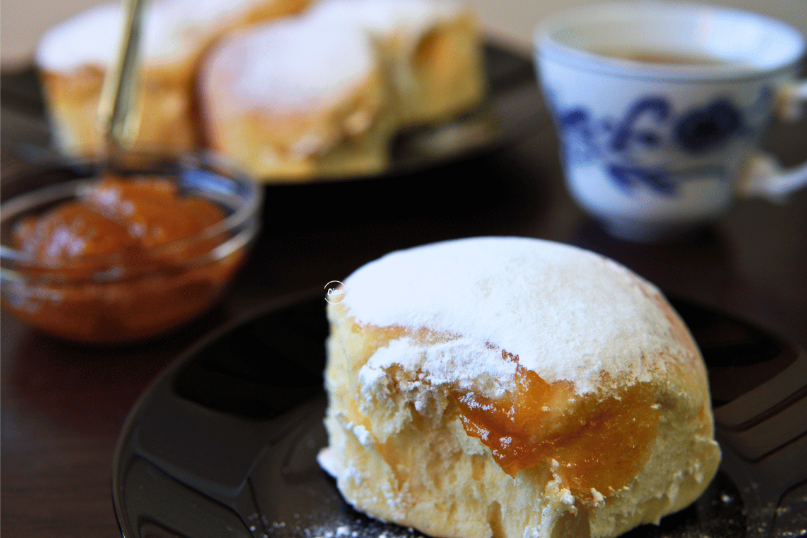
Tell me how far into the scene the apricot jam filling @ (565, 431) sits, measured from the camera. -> The apricot jam filling @ (565, 431) sits 226 mm from the camera.
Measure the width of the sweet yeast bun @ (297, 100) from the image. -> To grasp the sweet yeast bun @ (297, 100), the gripper must open about 65 mm.
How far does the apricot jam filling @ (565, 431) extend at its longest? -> The longest visible dimension of the apricot jam filling @ (565, 431) is 39 mm.
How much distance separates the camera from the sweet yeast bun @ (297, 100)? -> In this image, the depth of the sweet yeast bun @ (297, 100) is roughly 358 mm.
